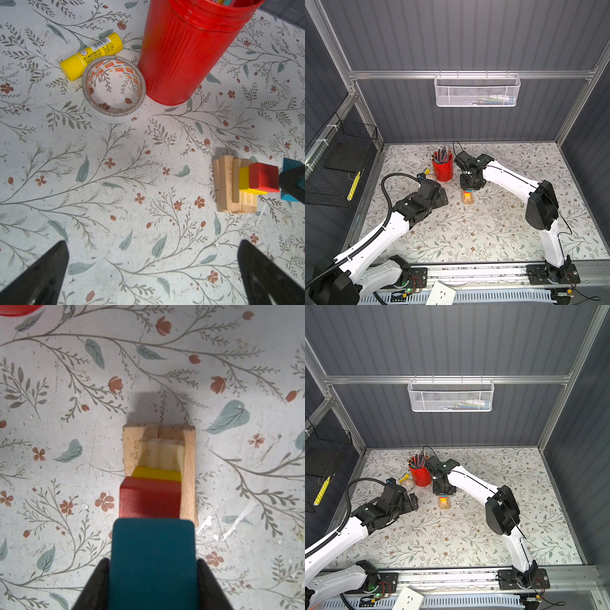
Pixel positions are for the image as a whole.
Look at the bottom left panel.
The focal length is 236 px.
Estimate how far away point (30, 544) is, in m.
0.22
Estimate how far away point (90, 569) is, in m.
0.22
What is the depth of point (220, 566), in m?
0.20
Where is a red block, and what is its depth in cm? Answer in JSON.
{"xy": [149, 498], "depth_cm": 11.4}
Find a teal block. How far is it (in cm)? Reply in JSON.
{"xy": [152, 570], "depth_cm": 8.1}
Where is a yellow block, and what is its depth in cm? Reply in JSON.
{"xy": [157, 473], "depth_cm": 13.8}
